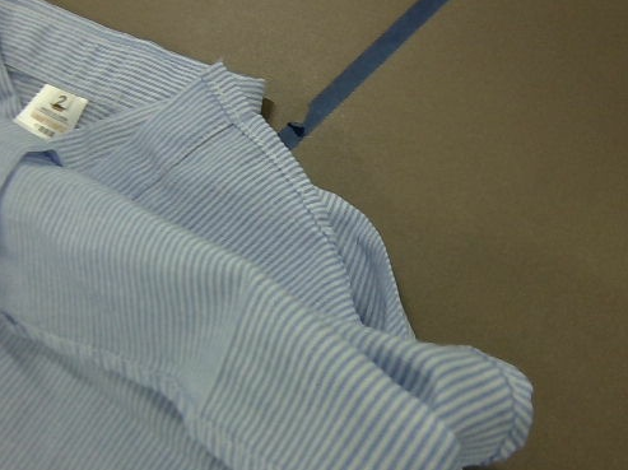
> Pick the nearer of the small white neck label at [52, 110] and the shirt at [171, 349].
The shirt.
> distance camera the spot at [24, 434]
Around 21.3 cm.
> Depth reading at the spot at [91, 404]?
Around 21.4 cm.
